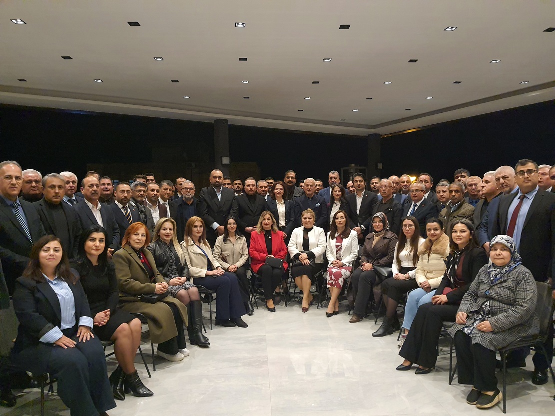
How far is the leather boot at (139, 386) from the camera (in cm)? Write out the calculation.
Opposite edges: (124, 392), (153, 392)
Real size across the view ≈ 21.5 cm
Apparent size = 153 - 124 = 29 px
Focal length ≈ 420 px
Distance = focal length × real size / apparent size = 420 × 21.5 / 29 = 311.4 cm
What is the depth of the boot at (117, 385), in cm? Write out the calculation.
Opposite edges: (118, 365), (118, 399)
Real size across the view ≈ 25.8 cm
Apparent size = 399 - 365 = 34 px
Distance = focal length × real size / apparent size = 420 × 25.8 / 34 = 318.7 cm
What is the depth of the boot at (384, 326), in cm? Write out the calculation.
Opposite edges: (393, 316), (378, 337)
Real size across the view ≈ 26.7 cm
Apparent size = √((393 - 378)² + (337 - 316)²) = 26 px
Distance = focal length × real size / apparent size = 420 × 26.7 / 26 = 431.3 cm
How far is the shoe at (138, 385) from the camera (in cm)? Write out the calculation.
Opposite edges: (124, 392), (153, 392)
Real size across the view ≈ 21.6 cm
Apparent size = 153 - 124 = 29 px
Distance = focal length × real size / apparent size = 420 × 21.6 / 29 = 312.8 cm
